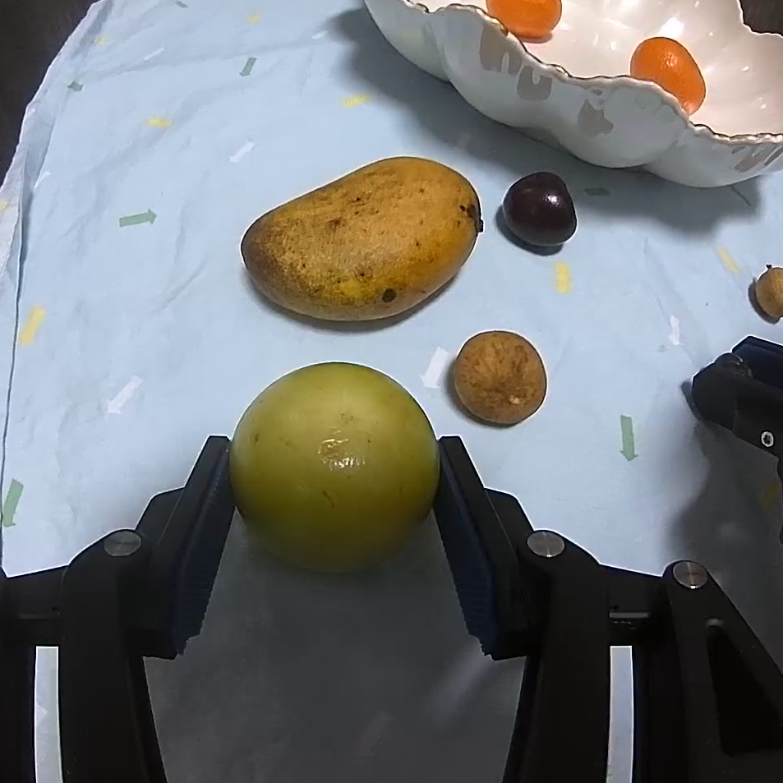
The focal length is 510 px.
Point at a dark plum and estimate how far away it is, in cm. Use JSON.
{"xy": [538, 210], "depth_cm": 16.6}
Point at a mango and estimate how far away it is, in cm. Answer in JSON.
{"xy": [364, 237], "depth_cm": 13.9}
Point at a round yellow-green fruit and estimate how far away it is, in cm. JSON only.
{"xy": [335, 465], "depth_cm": 8.9}
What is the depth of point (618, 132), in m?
0.149
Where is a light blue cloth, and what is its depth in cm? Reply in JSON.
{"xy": [175, 173], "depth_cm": 19.3}
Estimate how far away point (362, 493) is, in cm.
8.9
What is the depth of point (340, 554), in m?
0.091
